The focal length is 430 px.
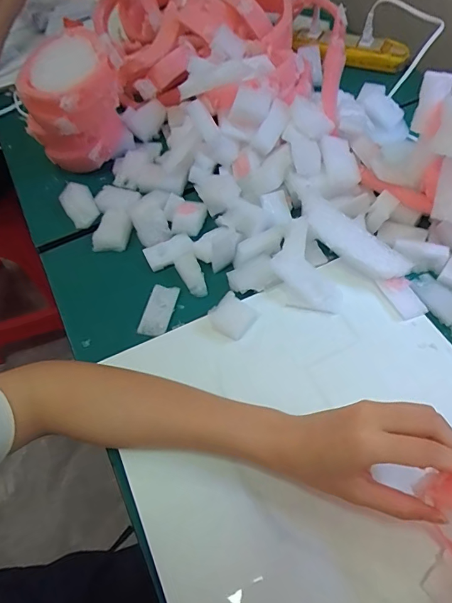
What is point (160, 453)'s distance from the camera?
1.124ft

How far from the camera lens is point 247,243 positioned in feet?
1.458

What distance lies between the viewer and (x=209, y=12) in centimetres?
59.0

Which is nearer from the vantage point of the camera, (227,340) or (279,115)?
(227,340)

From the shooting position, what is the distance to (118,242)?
18.86 inches

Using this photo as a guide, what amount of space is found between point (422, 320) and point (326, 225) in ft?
0.413

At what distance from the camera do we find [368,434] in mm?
262

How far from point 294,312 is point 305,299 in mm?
17

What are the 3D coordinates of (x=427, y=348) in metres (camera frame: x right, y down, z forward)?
(0.181, 0.042, 0.385)

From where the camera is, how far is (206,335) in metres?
0.405

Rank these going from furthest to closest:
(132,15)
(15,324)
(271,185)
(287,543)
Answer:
(15,324)
(132,15)
(271,185)
(287,543)

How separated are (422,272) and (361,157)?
150 mm

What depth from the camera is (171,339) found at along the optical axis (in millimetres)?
410

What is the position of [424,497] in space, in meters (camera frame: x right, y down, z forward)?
(0.120, 0.118, 0.260)

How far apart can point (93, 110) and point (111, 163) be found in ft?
0.284

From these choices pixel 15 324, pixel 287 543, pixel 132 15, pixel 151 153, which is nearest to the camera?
pixel 287 543

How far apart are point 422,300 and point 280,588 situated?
0.894 ft

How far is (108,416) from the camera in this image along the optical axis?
1.050 feet

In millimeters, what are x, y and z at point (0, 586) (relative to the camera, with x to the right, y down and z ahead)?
(-243, 308, 464)

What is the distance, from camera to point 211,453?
33.0 centimetres

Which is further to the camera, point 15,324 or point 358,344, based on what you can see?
point 15,324

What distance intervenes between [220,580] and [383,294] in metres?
0.277

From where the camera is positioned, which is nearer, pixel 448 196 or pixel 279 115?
pixel 448 196
